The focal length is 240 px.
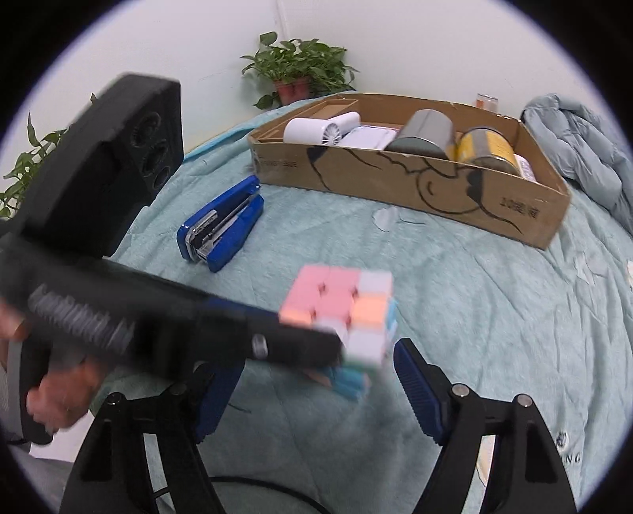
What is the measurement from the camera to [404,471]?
10.3cm

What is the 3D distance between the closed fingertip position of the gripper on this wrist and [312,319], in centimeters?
1.7

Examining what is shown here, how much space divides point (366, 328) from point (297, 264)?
0.440ft

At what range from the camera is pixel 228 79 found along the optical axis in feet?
2.234

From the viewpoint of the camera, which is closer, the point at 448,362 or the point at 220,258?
the point at 448,362

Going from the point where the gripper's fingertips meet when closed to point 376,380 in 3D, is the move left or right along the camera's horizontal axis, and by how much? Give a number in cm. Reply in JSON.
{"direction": "right", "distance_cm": 3.8}

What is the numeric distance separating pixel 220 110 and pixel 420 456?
3.552ft

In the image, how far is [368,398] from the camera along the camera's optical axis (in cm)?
14.1

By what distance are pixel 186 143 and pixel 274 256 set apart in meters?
0.779

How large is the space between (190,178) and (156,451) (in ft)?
1.523

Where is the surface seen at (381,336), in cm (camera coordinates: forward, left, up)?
(10.7, -2.9, -2.9)

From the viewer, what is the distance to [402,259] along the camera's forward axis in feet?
0.711

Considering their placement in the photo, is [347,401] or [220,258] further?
[220,258]

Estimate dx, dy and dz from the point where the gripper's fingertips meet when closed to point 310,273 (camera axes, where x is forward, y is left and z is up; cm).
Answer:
(0.4, 0.6, 3.6)

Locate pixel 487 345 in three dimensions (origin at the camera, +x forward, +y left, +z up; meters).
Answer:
(0.147, -0.128, -0.055)

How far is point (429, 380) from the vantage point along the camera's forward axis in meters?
0.076

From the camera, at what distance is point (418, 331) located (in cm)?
16.8

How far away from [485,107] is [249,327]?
1.001 m

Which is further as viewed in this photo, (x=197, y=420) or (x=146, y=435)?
(x=146, y=435)

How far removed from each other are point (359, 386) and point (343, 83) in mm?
1114

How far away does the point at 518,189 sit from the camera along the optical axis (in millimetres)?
169

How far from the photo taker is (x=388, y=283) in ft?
0.392

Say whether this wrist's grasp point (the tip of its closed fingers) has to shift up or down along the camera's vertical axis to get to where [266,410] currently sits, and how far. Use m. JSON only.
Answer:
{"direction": "down", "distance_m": 0.058}

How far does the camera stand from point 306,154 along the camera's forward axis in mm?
278

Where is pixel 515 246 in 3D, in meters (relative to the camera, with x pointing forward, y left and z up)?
(0.203, -0.218, 0.030)

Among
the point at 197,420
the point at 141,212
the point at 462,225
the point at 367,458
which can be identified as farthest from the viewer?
the point at 141,212

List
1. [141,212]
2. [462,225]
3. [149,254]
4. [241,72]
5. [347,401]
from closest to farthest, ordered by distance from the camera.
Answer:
[347,401], [462,225], [149,254], [141,212], [241,72]
